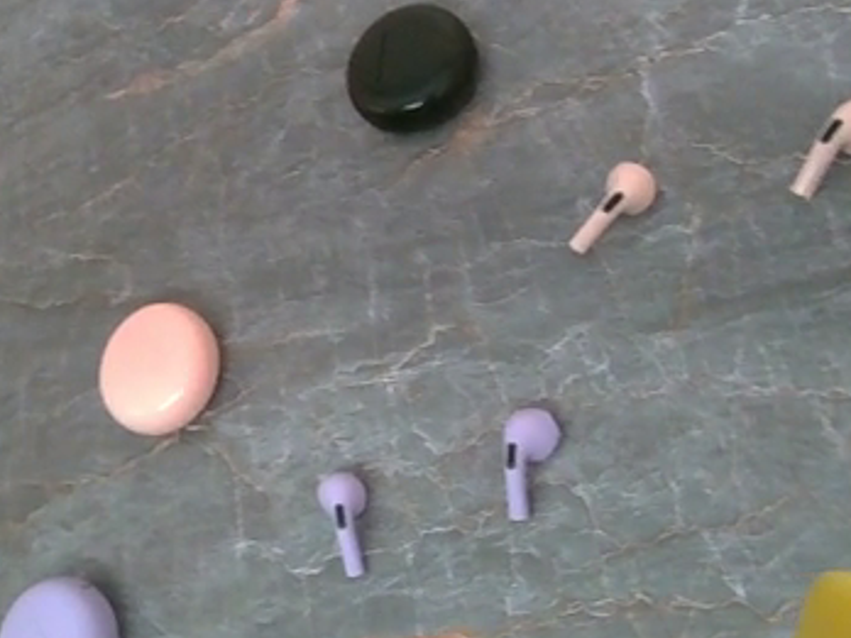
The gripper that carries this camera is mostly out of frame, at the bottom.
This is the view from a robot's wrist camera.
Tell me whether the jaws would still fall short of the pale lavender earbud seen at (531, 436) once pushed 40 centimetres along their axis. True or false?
False.
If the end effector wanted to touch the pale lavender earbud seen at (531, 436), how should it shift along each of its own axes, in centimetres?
Right by 6.3 centimetres, down by 9.9 centimetres, forward by 16.2 centimetres.
